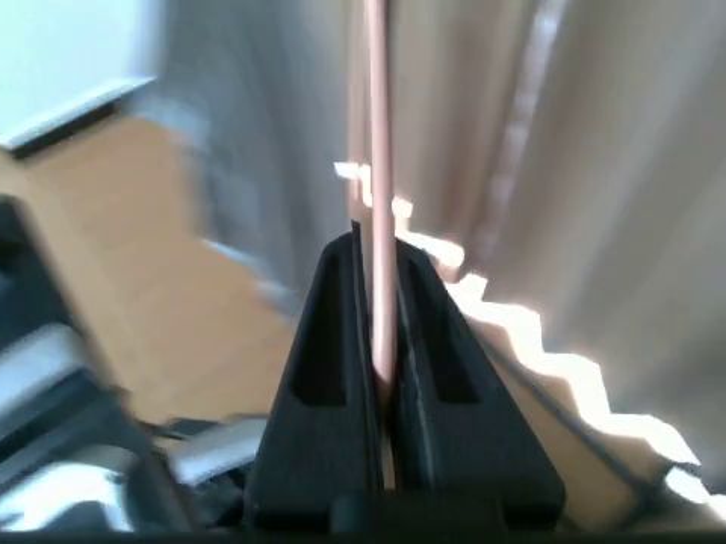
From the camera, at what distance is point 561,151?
802mm

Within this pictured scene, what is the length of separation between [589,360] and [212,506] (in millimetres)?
839

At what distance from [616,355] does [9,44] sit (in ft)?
6.573

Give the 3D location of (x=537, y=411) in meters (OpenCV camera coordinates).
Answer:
(0.383, 0.308, 1.097)

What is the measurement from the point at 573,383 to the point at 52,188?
1.737 meters

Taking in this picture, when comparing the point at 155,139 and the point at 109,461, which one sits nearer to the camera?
the point at 109,461

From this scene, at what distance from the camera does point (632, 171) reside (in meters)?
0.753

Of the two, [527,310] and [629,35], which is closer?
[629,35]

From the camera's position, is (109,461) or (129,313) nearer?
(109,461)

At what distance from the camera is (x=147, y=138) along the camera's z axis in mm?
1713

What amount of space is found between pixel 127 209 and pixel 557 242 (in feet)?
4.240

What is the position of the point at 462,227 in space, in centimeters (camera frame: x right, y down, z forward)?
(22.4, -10.1, 113.1)

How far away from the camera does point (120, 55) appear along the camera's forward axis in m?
1.771

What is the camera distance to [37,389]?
1.306 ft

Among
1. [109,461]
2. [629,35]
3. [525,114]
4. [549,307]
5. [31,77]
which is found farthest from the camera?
[31,77]

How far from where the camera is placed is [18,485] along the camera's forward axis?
1.182 ft

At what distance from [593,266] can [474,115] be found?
14.21 inches

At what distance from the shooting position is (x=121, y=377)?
126.1 cm

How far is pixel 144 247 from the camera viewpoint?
1.471 meters

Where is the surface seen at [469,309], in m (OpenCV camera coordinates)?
(0.265, 0.093, 1.244)

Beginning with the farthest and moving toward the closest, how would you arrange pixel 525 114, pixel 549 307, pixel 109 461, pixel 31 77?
pixel 31 77, pixel 549 307, pixel 525 114, pixel 109 461

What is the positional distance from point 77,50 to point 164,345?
1161mm

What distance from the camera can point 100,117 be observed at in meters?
1.819
